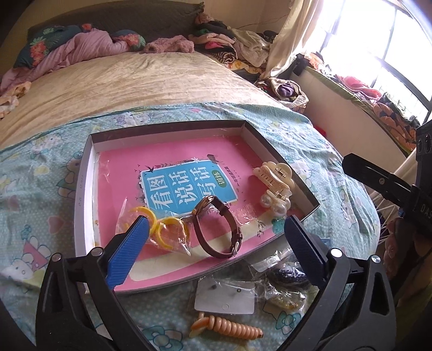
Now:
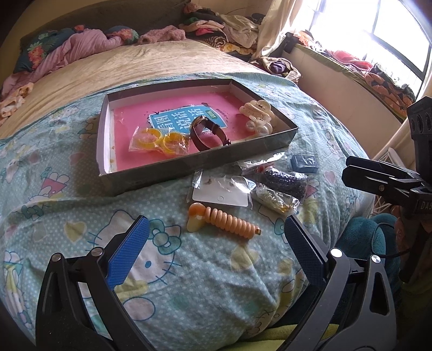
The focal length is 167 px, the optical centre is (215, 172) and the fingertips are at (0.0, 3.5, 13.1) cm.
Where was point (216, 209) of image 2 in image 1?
[220, 318]
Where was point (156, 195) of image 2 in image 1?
[154, 304]
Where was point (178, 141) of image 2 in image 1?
[177, 235]
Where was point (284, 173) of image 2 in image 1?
[297, 271]
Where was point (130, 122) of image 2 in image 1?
[118, 182]
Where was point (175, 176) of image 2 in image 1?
[175, 283]
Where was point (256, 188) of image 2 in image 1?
[264, 294]
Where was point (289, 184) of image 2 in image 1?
[299, 282]
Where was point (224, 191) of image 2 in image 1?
[230, 297]
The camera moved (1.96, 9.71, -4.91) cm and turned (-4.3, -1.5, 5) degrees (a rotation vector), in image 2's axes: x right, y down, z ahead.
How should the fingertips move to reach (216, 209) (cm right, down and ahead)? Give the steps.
Match in image 1: (220, 318)
Lens distortion: too large to triangulate
Estimated depth ~ 17.6 cm
Right of the camera = (x - centre x) * depth / focal length = (216 - 215) * 17.6 / 167 = 0.1 cm
Down from the camera = (y - centre y) * depth / focal length = (209 - 172) * 17.6 / 167 = 3.9 cm
From the fingertips = (right, down, depth) - fingertips = (0.1, 3.9, 17.6) - (0.0, 3.5, 13.1) = (0.1, 0.4, 4.5) cm
Would closing now pinch that exact spot? no
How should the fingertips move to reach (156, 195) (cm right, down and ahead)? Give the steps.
Match in image 1: (154, 304)
Lens distortion: too large to triangulate
Estimated depth ~ 17.6 cm
Right of the camera ~ -6.6 cm
Down from the camera ~ 2.6 cm
From the fingertips = (right, down, depth) - fingertips = (-6.6, 2.6, 17.6) - (0.0, 3.5, 13.1) = (-6.6, -0.9, 4.5) cm
Would closing now pinch that exact spot? no
